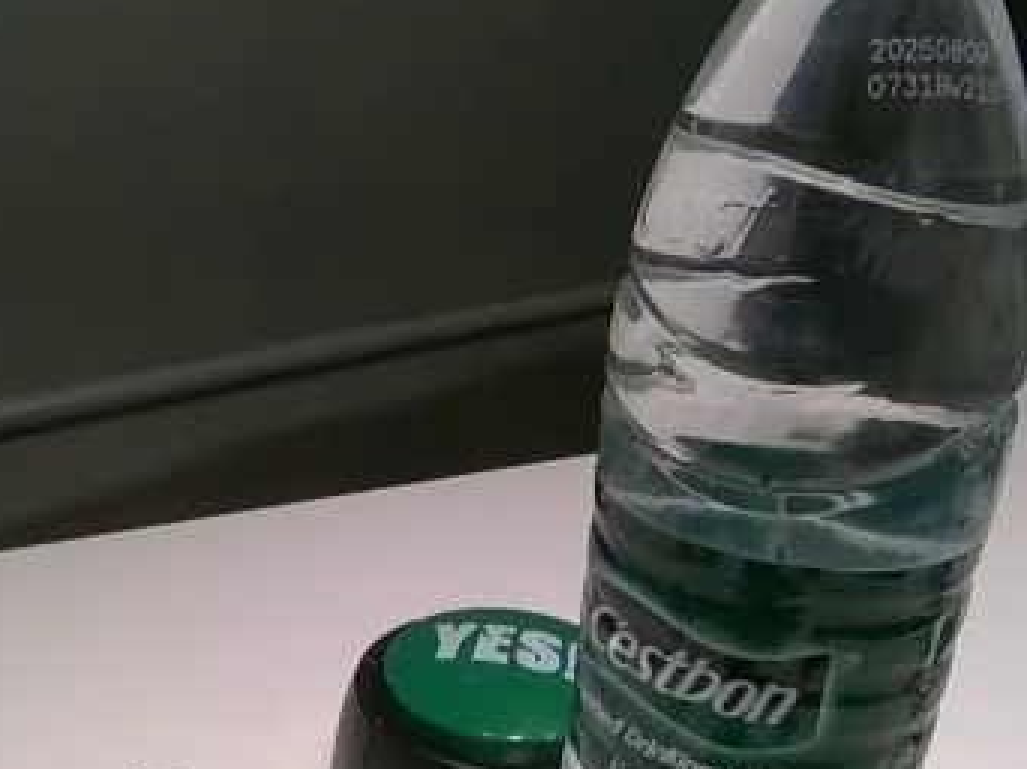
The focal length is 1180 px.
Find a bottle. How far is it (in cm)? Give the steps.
Pixel: (827, 301)
Edges: (608, 363), (1005, 459)
Size in the image = √((1005 − 608)² + (459 − 363)²) = 408 px
Real size ≈ 5.7 cm
Depth = focal length × real size / size in the image = 1180 × 5.7 / 408 = 16.5 cm
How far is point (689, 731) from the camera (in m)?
0.182
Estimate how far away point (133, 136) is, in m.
0.675
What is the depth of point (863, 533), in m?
0.162
